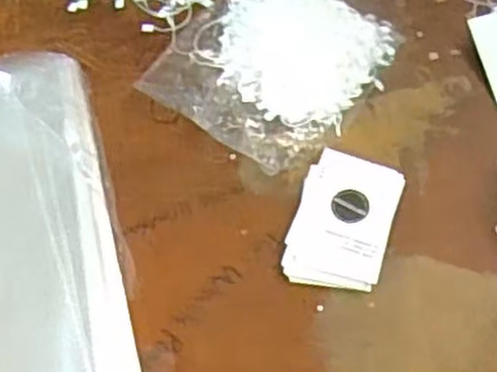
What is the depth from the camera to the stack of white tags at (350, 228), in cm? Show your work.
Edge pixels: (359, 157), (323, 286)
True size parallel to the image plane ≈ 10.4 cm
Apparent size = √((359 - 323)² + (286 - 157)²) = 134 px
Focal length ≈ 750 px
Distance from the camera = focal length × true size / apparent size = 750 × 10.4 / 134 = 58.2 cm
